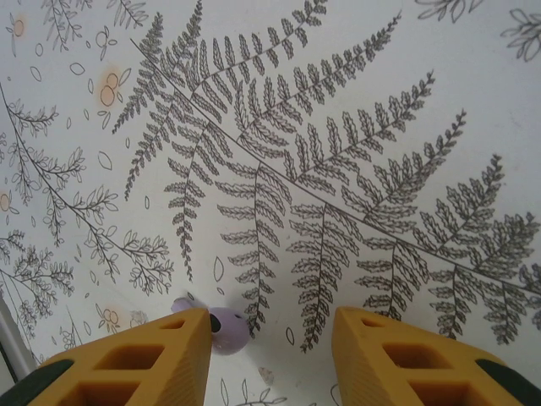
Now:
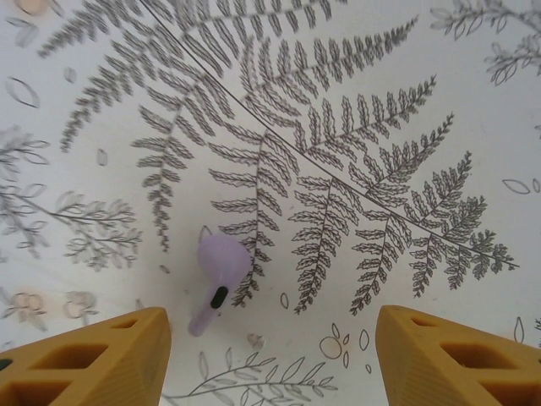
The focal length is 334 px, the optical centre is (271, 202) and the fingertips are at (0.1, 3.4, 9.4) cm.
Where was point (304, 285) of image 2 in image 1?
[308, 321]
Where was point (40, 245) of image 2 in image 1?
[115, 273]
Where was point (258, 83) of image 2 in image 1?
[249, 121]
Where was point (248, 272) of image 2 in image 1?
[255, 303]
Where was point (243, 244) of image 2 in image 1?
[249, 275]
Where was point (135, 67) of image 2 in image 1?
[163, 127]
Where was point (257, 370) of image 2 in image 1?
out of view
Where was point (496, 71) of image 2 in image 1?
[524, 43]
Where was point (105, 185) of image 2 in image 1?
[149, 224]
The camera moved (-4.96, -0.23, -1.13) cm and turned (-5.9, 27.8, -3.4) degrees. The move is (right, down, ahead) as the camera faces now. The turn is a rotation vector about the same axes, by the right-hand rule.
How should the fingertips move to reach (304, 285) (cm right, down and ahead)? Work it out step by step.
In image 1: (308, 321)
Lens distortion: small
Corrected for the turn = (308, 321) rotated by (5.9, -27.8, 3.4) degrees = (134, 287)
Disparity in x = 134 - 304 = -170 px
Pixels from centre = 134 - 271 = -137 px
Depth = (focal length · move right - pixels from centre · move ahead) / disparity = (334 · (-4.96) - (-137) · (-1.13)) / (-170) = (-1656.64 - 154.81) / (-170) = -1811.45 / (-170) = 10.7 cm
Right of the camera = (x - centre x) · depth / focal length = (304 - 271) · 10.7 / 334 = 1.1 cm
Down from the camera = (y - centre y) · depth / focal length = (285 - 202) · 10.7 / 334 = 2.7 cm
Offset = (right, down, depth) - fingertips = (1.1, 2.7, 10.7) - (0.1, 3.4, 9.4) = (1.0, -0.7, 1.3) cm
Would the fingertips close on that exact spot? no
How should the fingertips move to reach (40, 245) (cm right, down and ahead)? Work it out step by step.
In image 1: (115, 273)
Lens distortion: small
Corrected for the turn = (115, 273) rotated by (5.9, -27.8, 3.4) degrees = (-168, 243)
Disparity in x = -168 - 40 = -208 px
Pixels from centre = -168 - 271 = -439 px
Depth = (focal length · move right - pixels from centre · move ahead) / disparity = (334 · (-4.96) - (-439) · (-1.13)) / (-208) = (-1656.64 - 496.07) / (-208) = -2152.71 / (-208) = 10.3 cm
Right of the camera = (x - centre x) · depth / focal length = (40 - 271) · 10.3 / 334 = -7.1 cm
Down from the camera = (y - centre y) · depth / focal length = (245 - 202) · 10.3 / 334 = 1.3 cm
Offset = (right, down, depth) - fingertips = (-7.1, 1.3, 10.3) - (0.1, 3.4, 9.4) = (-7.2, -2.1, 0.9) cm
Would the fingertips close on that exact spot? no
